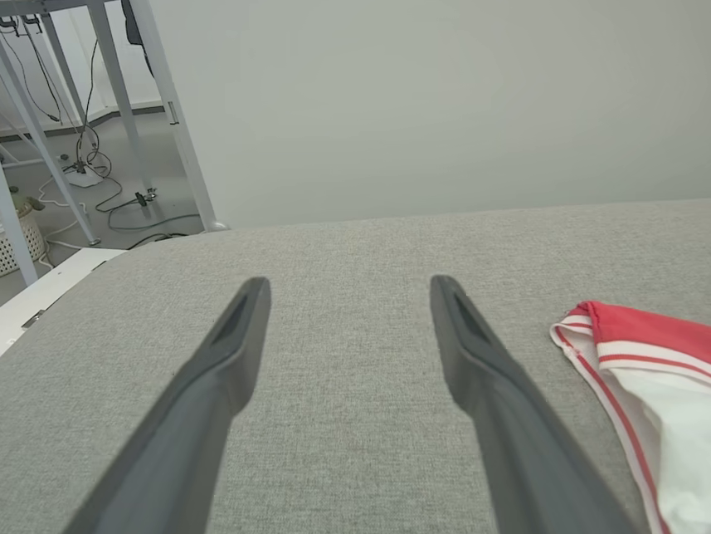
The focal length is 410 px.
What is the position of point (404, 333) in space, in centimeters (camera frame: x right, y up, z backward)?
(3.2, -4.4, -27.3)

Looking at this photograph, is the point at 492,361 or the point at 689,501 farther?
the point at 689,501

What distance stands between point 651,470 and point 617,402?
1.45 inches

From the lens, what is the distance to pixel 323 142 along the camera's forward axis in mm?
619

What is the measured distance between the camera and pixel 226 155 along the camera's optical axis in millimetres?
649

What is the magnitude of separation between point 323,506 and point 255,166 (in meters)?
0.563

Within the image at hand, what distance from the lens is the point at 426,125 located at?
1.933 feet

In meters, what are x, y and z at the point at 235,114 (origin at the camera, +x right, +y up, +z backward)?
(-0.185, 0.235, -0.607)

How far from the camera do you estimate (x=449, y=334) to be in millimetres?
90

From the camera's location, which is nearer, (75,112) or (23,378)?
(23,378)

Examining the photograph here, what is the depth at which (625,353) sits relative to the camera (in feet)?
0.712

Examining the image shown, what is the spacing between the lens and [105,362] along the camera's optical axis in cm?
28.6

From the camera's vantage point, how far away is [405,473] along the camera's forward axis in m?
0.198

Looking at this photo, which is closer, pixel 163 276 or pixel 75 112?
pixel 163 276

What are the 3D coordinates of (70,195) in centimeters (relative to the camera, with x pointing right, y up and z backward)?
(-88.0, 22.1, -118.1)

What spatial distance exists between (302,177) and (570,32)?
1.352 ft

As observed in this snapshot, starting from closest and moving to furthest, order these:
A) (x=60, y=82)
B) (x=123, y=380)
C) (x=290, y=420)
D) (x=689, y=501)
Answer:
1. (x=689, y=501)
2. (x=290, y=420)
3. (x=123, y=380)
4. (x=60, y=82)

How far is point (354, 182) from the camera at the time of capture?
0.654m

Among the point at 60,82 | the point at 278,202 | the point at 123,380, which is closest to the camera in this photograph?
the point at 123,380

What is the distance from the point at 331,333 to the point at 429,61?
1.402ft

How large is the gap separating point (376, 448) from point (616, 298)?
19.4 centimetres

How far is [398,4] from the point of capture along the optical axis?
0.503m

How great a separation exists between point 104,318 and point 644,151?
0.702 meters
